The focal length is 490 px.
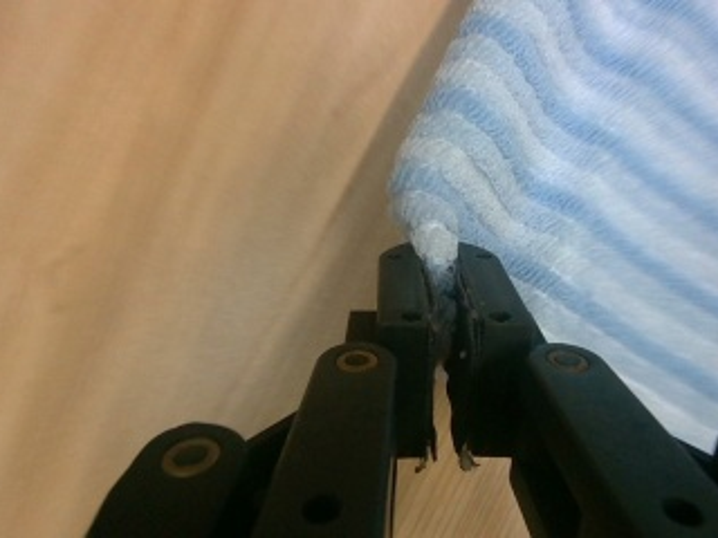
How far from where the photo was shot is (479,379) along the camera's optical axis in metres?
0.08

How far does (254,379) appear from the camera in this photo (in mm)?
139

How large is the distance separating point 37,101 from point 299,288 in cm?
9.6

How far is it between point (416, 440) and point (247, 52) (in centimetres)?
11.5

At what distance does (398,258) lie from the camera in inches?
4.22

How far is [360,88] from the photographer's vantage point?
0.441 feet

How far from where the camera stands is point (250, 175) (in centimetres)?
13.9

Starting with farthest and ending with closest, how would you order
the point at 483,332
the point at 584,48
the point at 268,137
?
the point at 268,137 → the point at 584,48 → the point at 483,332

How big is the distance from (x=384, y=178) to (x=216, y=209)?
0.05 metres

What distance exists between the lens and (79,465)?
0.481 ft

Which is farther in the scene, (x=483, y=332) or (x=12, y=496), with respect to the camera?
(x=12, y=496)

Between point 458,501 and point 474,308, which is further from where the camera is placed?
point 458,501

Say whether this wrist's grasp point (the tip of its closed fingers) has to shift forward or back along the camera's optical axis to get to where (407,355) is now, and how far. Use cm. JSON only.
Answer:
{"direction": "back", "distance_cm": 3.2}

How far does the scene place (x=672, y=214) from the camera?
11.9cm

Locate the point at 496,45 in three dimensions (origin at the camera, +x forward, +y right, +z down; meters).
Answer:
(0.109, 0.032, -0.051)

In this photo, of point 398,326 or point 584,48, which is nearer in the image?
point 398,326

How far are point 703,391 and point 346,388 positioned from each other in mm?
106

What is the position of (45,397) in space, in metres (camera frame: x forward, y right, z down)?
(0.148, -0.092, 0.038)

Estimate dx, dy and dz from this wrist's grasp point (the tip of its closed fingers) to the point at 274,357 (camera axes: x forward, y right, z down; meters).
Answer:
(0.025, -0.040, 0.017)

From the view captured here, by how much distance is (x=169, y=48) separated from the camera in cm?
14.3

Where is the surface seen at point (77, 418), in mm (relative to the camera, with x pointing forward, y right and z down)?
(147, -82, 44)

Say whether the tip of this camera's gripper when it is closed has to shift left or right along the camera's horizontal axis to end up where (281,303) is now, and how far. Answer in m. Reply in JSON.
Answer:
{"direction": "left", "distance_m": 0.038}

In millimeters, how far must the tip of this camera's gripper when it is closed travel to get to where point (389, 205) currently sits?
26

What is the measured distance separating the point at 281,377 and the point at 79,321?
0.06m

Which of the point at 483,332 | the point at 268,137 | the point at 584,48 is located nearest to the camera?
the point at 483,332

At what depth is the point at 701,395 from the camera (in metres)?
0.12

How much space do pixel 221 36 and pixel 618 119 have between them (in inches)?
4.37
